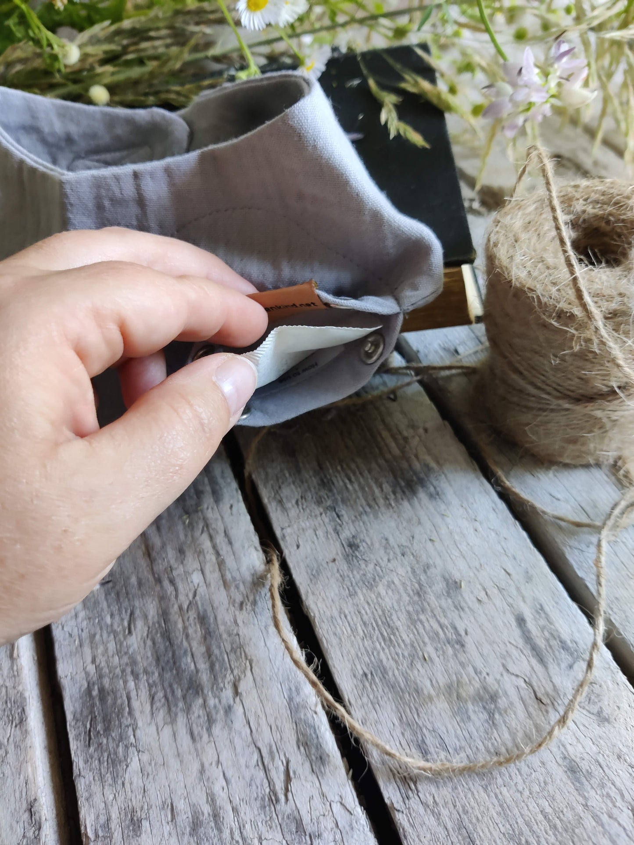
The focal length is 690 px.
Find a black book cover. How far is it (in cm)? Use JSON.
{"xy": [397, 155], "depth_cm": 30.3}
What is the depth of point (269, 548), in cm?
26.2
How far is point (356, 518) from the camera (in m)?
0.267
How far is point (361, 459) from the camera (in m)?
0.284
